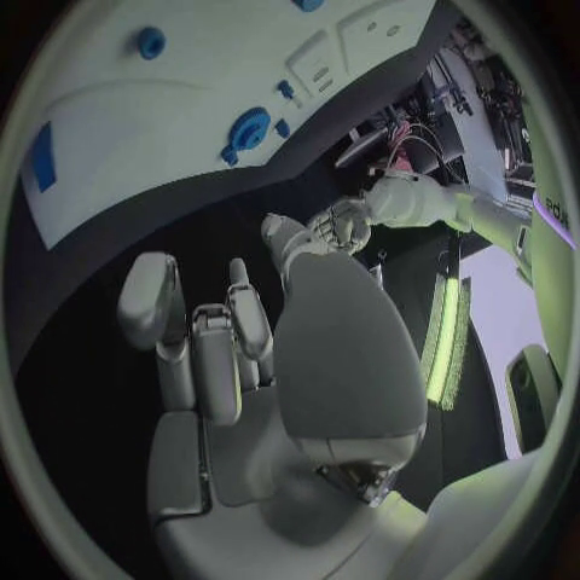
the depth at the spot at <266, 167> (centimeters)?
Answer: I'd estimate 37.1 cm.
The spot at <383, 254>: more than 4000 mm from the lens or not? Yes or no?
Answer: No.
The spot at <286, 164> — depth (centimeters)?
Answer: Estimated at 46.0 cm.
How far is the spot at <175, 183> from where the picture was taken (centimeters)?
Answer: The depth is 17.4 cm.
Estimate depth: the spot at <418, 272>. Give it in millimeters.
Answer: 1831 mm.
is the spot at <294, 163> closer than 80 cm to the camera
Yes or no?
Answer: Yes.
